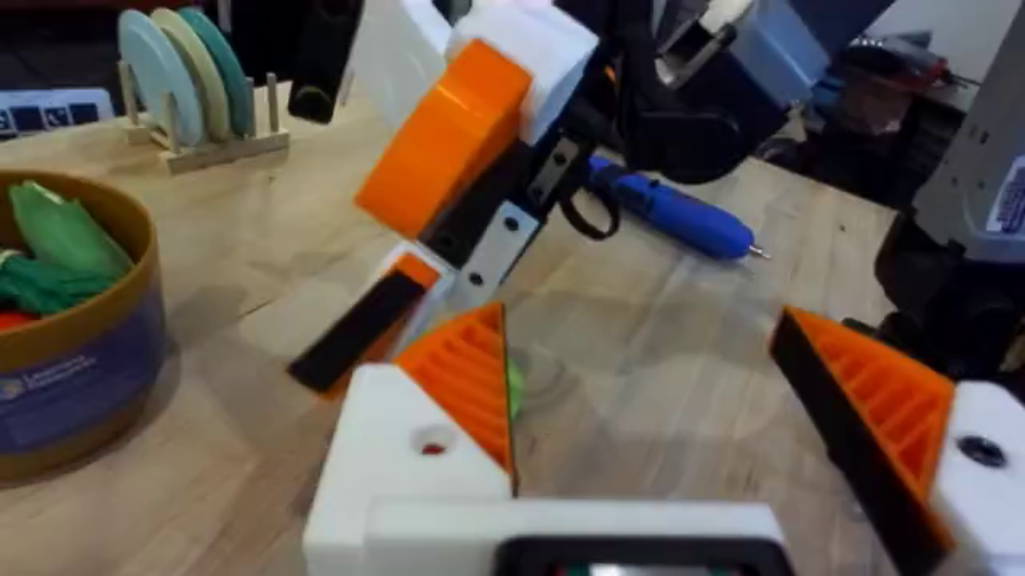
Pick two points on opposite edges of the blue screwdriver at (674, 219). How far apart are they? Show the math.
Real size: about 4.4 cm
Edges: (666, 235), (686, 196)
Apparent size = sqrt((686 - 666)^2 + (235 - 196)^2) = 44 px
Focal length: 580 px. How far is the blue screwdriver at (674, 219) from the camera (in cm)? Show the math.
Distance = focal length * real size / apparent size = 580 * 4.4 / 44 = 58.0 cm
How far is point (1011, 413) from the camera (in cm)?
11.9
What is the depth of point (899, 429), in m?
0.122
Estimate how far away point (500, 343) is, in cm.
14.2
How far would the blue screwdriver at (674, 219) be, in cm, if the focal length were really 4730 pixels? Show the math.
Distance = focal length * real size / apparent size = 4730 * 4.4 / 44 = 473.0 cm
